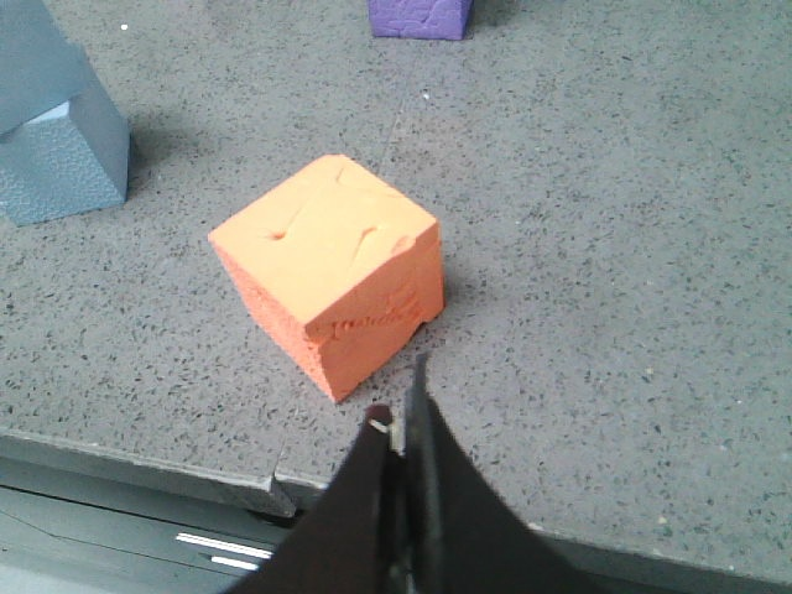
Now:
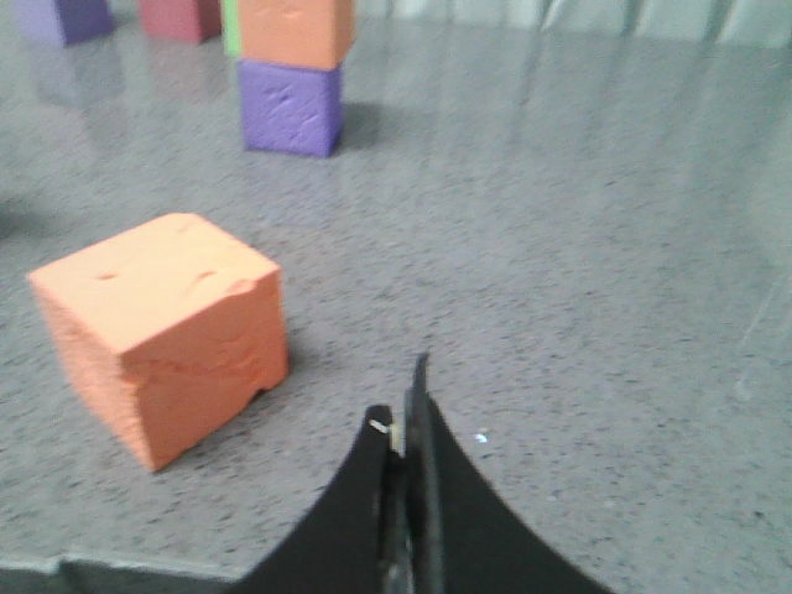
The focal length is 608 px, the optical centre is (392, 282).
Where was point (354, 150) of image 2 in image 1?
[489, 28]
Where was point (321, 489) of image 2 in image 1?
[487, 427]
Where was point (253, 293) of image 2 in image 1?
[414, 249]
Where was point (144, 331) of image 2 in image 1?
[324, 298]
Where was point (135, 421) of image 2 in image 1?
[320, 369]
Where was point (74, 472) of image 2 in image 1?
[270, 399]
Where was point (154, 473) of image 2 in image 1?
[337, 404]
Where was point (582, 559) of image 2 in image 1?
[752, 510]
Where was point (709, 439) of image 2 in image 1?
out of view
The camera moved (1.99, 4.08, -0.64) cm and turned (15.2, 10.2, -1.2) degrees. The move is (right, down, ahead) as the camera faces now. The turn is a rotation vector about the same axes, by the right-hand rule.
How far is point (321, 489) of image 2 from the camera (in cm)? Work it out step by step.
Match in image 1: (487, 427)
Lens distortion: small
With the camera's turn undone = (487, 427) rotated by (-15.2, -10.2, 1.2) degrees = (376, 612)
Shift in y = 612 − 489 = 123 px
Pixels from centre = 612 − 282 = 330 px
Depth = (focal length × move down − pixels from centre × move ahead) / shift = (608 × 4.08 − 330 × (-0.64)) / 123 = (2480.64 − (-211.2)) / 123 = 2691.84 / 123 = 21.9 cm
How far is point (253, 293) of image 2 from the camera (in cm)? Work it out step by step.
Match in image 1: (414, 249)
Lens distortion: small
With the camera's turn undone = (414, 249) rotated by (-15.2, -10.2, 1.2) degrees = (303, 412)
Shift in y = 412 − 293 = 119 px
Pixels from centre = 412 − 282 = 130 px
Depth = (focal length × move down − pixels from centre × move ahead) / shift = (608 × 4.08 − 130 × (-0.64)) / 119 = (2480.64 − (-83.2)) / 119 = 2563.84 / 119 = 21.5 cm
